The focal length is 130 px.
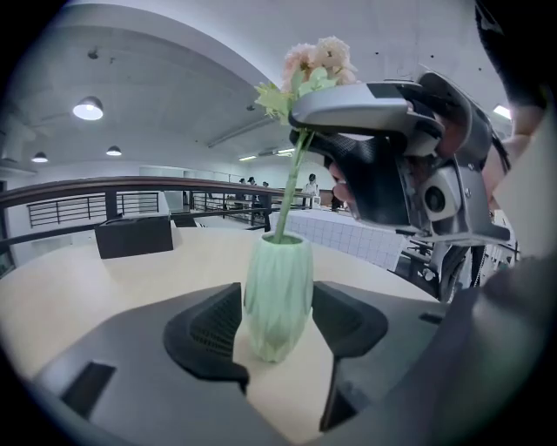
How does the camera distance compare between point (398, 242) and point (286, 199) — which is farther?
point (398, 242)

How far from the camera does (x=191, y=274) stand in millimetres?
214

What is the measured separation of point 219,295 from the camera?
6.7 centimetres

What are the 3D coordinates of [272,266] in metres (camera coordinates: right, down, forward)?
(-0.003, 0.026, 0.074)

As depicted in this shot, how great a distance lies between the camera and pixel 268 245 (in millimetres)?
77

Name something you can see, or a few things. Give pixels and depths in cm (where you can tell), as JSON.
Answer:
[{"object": "pale green ribbed vase", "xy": [276, 295], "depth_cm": 7.3}, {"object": "blooms", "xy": [317, 60]}]

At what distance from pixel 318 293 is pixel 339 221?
950 millimetres

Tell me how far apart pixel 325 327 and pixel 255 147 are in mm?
6105

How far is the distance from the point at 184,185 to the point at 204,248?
1.820 ft

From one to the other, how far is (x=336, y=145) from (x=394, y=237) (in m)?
0.922

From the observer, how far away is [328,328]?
2.72 inches

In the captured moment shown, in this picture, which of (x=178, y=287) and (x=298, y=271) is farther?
(x=178, y=287)

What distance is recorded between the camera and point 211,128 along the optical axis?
3521mm

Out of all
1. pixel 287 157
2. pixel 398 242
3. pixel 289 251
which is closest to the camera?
pixel 289 251

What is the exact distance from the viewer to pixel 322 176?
4.726 metres

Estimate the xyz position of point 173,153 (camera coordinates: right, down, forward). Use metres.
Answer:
(-3.763, -2.452, 3.655)

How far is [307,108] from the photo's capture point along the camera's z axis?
0.219 ft

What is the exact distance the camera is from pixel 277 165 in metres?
5.031
